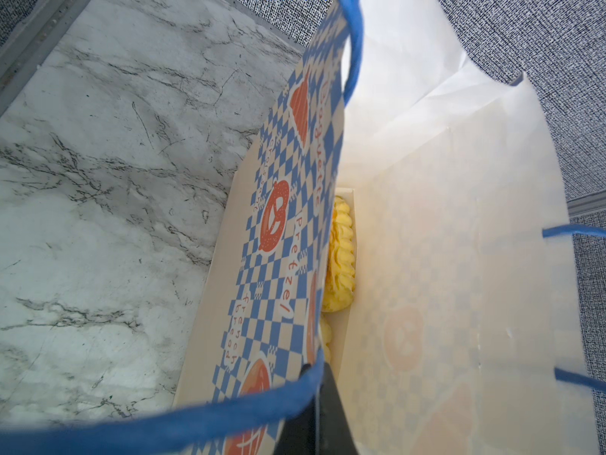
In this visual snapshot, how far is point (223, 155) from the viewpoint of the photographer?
34.6 centimetres

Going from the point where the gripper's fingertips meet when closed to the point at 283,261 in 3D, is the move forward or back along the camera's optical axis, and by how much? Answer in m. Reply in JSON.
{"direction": "forward", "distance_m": 0.029}

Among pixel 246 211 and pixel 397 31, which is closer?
pixel 397 31

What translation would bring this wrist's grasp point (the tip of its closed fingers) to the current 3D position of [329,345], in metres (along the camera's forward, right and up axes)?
(0.183, 0.028, -0.069)

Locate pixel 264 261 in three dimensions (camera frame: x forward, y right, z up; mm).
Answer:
(148, -22, -18)

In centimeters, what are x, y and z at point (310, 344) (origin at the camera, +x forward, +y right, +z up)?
(8.9, 0.3, -3.8)

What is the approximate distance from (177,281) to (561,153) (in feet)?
2.737

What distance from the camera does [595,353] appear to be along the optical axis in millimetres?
557

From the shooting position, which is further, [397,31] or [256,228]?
[256,228]

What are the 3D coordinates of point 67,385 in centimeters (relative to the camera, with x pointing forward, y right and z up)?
(23.0, -20.9, -13.1)

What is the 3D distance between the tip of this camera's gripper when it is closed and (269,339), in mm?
30

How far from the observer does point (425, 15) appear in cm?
12.6

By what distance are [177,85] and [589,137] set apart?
0.806 meters

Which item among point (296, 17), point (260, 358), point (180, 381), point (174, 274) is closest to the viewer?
point (260, 358)

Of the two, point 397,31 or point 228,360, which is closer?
point 397,31

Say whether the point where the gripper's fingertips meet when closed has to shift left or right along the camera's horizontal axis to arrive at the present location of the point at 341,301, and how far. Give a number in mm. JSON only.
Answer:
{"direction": "right", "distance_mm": 40}

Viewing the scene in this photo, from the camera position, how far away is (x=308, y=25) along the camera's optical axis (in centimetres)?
48.8

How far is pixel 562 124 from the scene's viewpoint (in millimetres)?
527

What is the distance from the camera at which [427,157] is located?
0.723 feet

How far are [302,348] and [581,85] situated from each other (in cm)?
69.9

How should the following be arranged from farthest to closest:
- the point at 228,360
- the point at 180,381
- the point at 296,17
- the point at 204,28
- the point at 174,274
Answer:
the point at 296,17, the point at 204,28, the point at 174,274, the point at 180,381, the point at 228,360

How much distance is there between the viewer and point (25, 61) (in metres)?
0.275

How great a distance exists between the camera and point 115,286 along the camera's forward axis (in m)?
0.262

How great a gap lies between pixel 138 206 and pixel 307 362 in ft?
0.915

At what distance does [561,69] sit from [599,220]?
17.20 inches

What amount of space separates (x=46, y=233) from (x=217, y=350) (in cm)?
20.7

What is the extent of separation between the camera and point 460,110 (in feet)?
0.592
